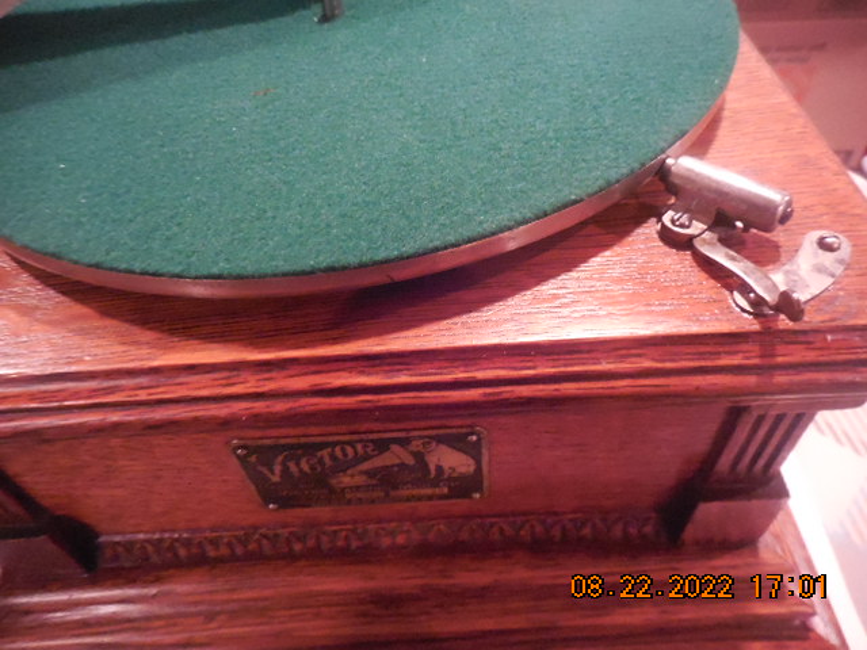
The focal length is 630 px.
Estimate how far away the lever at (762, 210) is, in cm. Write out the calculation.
Opposite edges: (660, 168), (826, 290)
Physical size ≈ 4.8 cm
Size in the image = sqrt((826 - 660)^2 + (290 - 168)^2) = 206 px
Distance = focal length * physical size / size in the image = 630 * 4.8 / 206 = 14.7 cm
